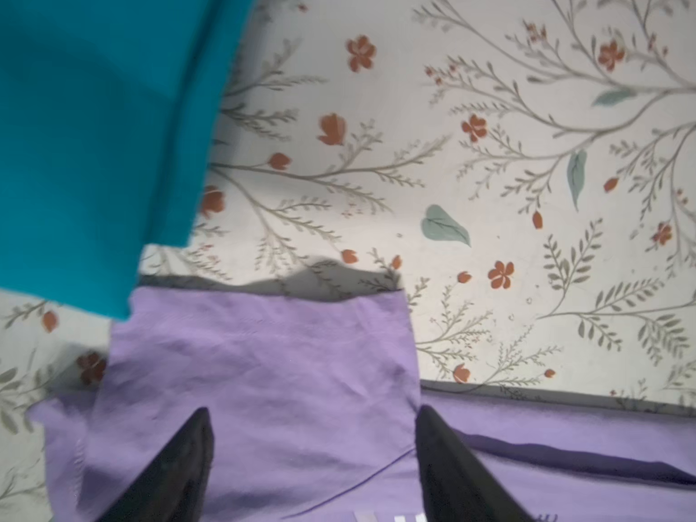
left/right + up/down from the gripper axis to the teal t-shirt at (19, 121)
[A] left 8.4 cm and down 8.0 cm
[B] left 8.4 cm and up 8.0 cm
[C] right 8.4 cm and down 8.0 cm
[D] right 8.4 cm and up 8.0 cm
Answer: B
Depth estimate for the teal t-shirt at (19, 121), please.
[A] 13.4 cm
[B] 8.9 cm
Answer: B
